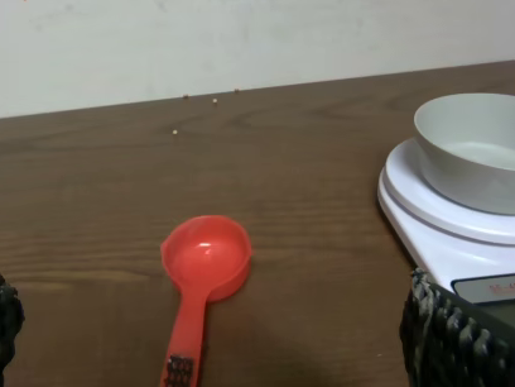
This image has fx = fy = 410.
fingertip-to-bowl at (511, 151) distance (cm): 34.9
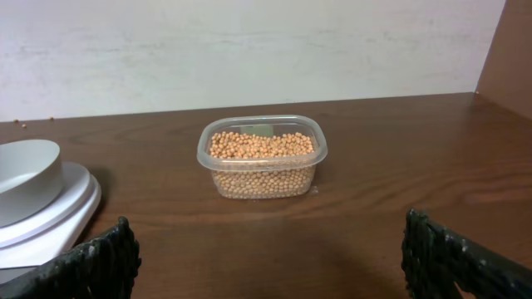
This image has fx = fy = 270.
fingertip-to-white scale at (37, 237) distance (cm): 30.6
